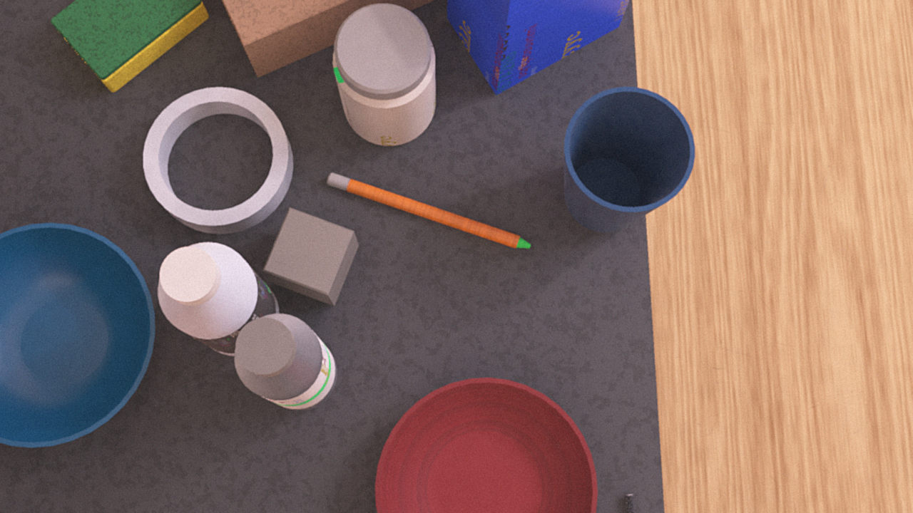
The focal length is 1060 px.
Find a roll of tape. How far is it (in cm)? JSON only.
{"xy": [190, 115], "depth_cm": 71.7}
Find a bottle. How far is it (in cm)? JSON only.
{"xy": [212, 294], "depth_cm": 57.0}
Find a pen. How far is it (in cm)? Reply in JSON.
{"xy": [427, 211], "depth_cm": 71.1}
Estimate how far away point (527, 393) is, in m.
0.665
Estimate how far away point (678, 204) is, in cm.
148.8
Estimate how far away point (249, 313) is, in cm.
61.1
